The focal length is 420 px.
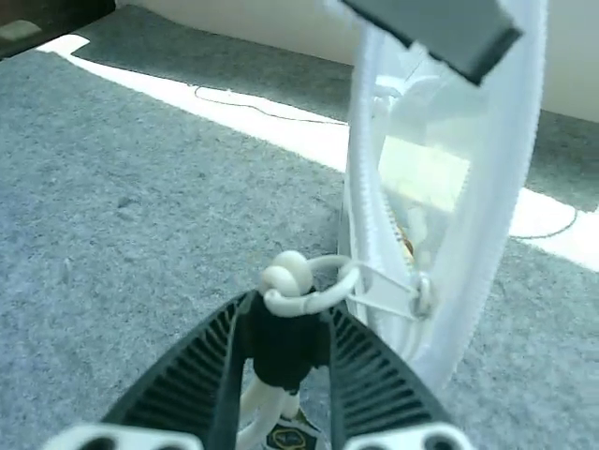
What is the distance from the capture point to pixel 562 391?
0.23 m

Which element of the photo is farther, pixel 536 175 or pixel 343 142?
pixel 343 142

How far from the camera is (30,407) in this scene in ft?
0.77

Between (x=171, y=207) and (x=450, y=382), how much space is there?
0.24 meters

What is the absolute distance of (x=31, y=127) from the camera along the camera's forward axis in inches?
17.40

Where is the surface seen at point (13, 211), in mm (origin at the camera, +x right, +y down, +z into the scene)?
(-246, -11, 351)

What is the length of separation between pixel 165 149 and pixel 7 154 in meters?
0.16

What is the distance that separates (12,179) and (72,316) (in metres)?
0.18

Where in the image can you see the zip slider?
(422, 293)

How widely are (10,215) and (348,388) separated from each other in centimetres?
36.6

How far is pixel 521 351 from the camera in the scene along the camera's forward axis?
0.811 feet

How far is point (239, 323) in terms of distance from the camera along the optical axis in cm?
11.2

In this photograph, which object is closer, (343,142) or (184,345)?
(184,345)

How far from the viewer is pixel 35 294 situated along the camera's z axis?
28.9 cm

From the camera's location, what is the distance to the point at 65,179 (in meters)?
0.38

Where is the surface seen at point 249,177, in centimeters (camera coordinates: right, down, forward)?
(-5.3, -4.2, 37.1)

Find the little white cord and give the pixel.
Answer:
[297,279]

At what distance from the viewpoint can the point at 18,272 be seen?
304 mm

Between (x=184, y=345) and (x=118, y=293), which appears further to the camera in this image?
(x=118, y=293)
